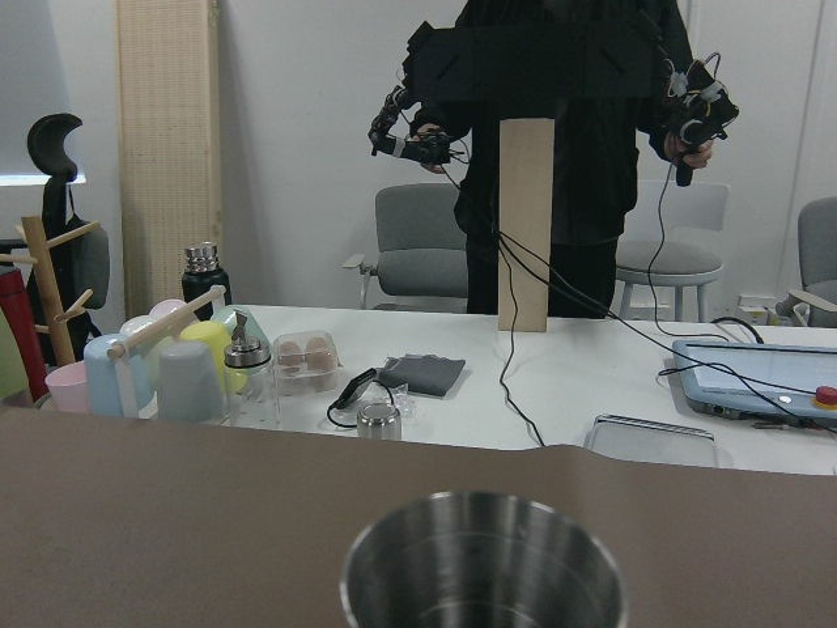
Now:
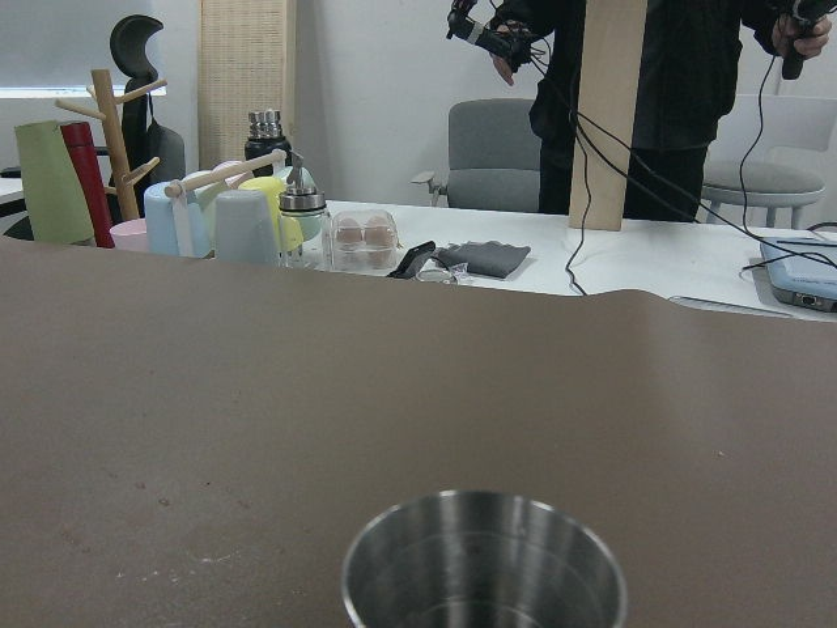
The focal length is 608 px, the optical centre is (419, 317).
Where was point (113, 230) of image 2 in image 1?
[49, 381]
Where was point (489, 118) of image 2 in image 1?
[414, 203]
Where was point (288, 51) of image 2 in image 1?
[213, 143]
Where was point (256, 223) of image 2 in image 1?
[202, 376]
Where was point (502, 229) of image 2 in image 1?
[437, 335]
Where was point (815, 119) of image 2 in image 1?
[708, 203]
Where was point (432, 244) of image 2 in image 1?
[373, 370]
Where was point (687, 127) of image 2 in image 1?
[598, 225]
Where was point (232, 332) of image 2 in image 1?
[189, 524]
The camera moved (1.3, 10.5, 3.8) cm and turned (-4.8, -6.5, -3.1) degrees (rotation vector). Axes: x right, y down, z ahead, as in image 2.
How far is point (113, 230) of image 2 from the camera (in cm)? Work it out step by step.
Same point in image 1: (49, 381)
Lens distortion: small
With the camera's turn undone = (49, 381) rotated by (4.8, 6.5, 3.1) degrees = (138, 311)
Parallax in y = 311 - 230 = 81 px
Pixels from centre = 311 - 317 = -6 px
Depth = (focal length * move down - pixels from centre * move ahead) / parallax = (608 * 10.5 - (-6) * 3.8) / 81 = (6384 - (-22.8)) / 81 = 6406.8 / 81 = 79.1 cm
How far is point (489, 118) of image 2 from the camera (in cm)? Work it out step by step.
Same point in image 1: (414, 203)
Lens distortion: small
With the camera's turn undone = (414, 203) rotated by (4.8, 6.5, 3.1) degrees = (492, 150)
Parallax in y = 150 - 118 = 32 px
Pixels from centre = 150 - 317 = -167 px
Depth = (focal length * move down - pixels from centre * move ahead) / parallax = (608 * 10.5 - (-167) * 3.8) / 32 = (6384 - (-634.6)) / 32 = 7018.6 / 32 = 219.3 cm
